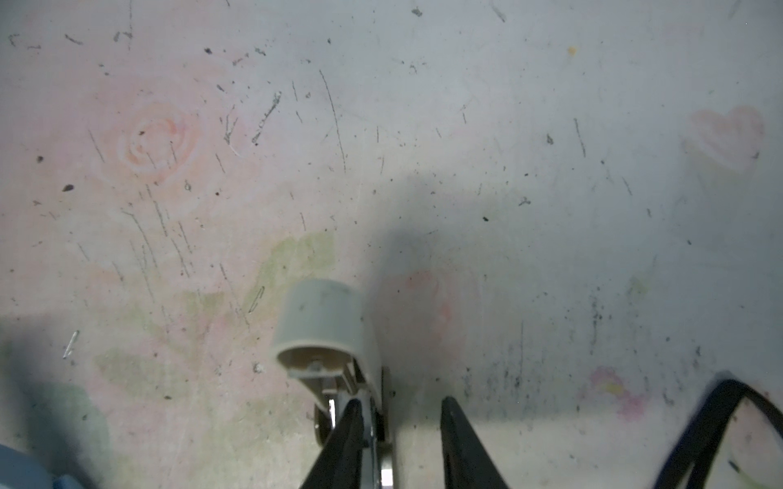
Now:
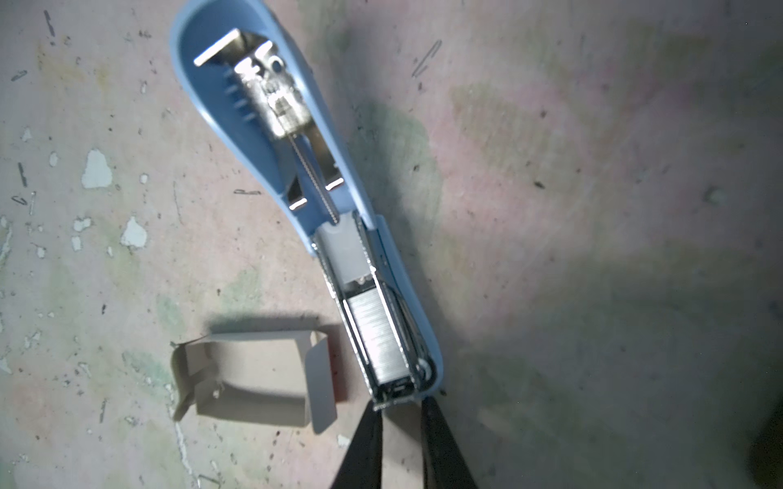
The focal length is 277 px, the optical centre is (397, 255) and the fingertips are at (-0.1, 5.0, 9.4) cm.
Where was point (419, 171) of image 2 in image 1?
[87, 419]
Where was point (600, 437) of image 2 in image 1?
out of view
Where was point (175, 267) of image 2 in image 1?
out of view
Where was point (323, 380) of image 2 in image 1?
out of view
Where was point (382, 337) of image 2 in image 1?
out of view
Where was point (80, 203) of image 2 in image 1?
out of view
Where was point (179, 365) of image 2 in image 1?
out of view
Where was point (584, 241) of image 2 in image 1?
[205, 421]
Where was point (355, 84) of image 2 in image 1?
[23, 375]
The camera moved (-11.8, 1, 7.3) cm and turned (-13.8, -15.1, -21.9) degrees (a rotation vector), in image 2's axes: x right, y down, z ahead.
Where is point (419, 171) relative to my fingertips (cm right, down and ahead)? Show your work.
Match in image 1: (87, 419)
Lens distortion: small
With the camera's turn undone = (87, 419) rotated by (13.8, 15.1, 21.9) degrees = (210, 236)
Disparity in x = 210 - 419 = -209 px
Pixels from centre = 210 - 397 = -187 px
Depth = (focal length * move right - pixels from centre * move ahead) / disparity = (277 * (-11.8) - (-187) * 7.3) / (-209) = (-3268.6 - (-1365.1)) / (-209) = -1903.5 / (-209) = 9.1 cm
Right of the camera ≈ 0.7 cm
Down from the camera ≈ -2.6 cm
From the fingertips = (right, down, depth) - fingertips = (0.7, -2.6, 9.1) - (-0.1, 5.0, 9.4) = (0.8, -7.6, -0.3) cm
Between the fingers? no
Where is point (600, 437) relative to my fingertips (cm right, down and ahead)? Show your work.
Match in image 1: out of view, so can't triangulate
Depth ≈ 8.4 cm
Right of the camera ≈ 6.1 cm
Down from the camera ≈ 5.2 cm
From the fingertips = (right, down, depth) - fingertips = (6.1, 5.2, 8.4) - (-0.1, 5.0, 9.4) = (6.2, 0.2, -1.0) cm
Between the fingers? no
